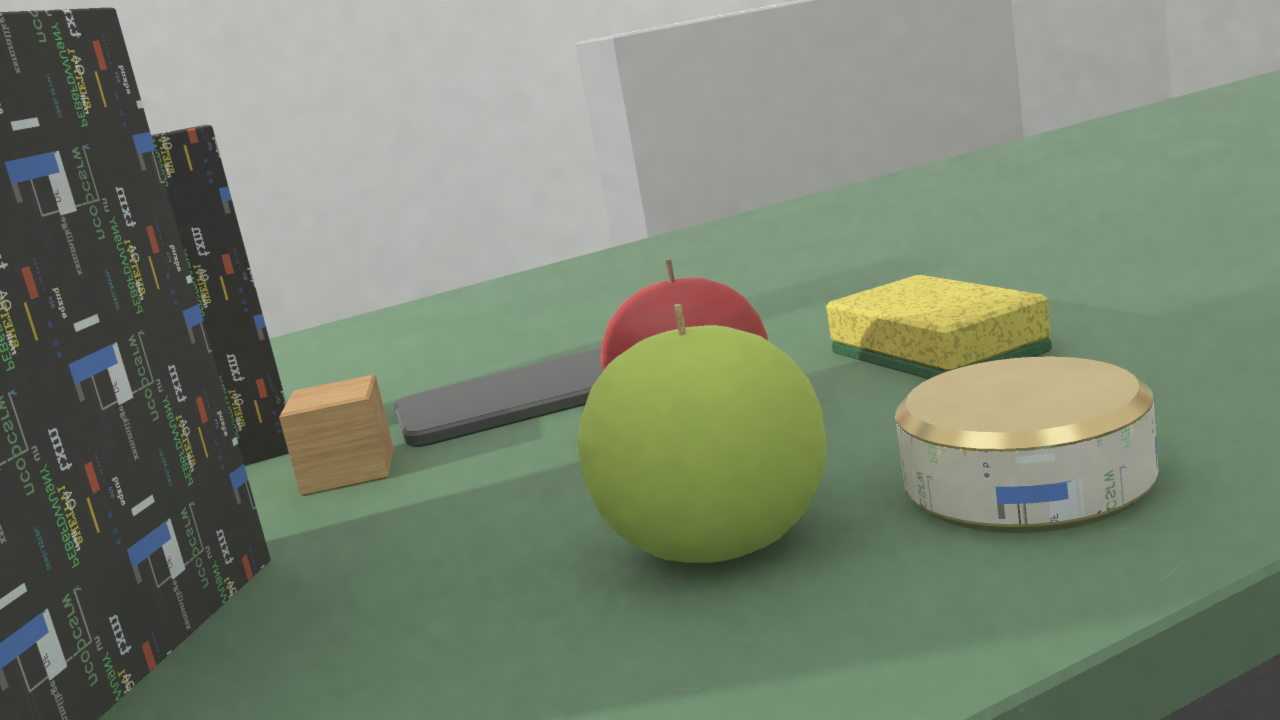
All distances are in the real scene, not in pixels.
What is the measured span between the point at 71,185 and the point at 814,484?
0.859 feet

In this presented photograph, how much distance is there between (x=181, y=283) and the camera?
0.448m

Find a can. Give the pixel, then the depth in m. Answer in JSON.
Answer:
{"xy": [1028, 444], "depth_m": 0.381}

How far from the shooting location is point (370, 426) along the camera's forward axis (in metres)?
0.551

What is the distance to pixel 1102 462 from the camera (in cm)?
38.2

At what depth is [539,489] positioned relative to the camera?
1.673 feet

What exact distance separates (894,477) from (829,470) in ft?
0.092

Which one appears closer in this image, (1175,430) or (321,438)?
(1175,430)

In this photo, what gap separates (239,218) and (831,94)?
1.374 meters

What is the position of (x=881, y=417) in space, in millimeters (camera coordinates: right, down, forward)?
(103, 25, 520)

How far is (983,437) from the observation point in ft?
1.272

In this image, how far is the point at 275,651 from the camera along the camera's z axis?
407mm

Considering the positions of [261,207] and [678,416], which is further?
[261,207]

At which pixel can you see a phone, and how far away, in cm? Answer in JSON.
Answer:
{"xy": [498, 399], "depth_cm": 62.2}

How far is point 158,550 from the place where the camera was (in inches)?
16.50

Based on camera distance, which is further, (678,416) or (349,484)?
(349,484)

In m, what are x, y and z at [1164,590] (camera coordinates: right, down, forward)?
(0.149, 0.065, 0.344)

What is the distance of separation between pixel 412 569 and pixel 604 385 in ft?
0.376

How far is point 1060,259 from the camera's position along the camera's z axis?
0.727 metres
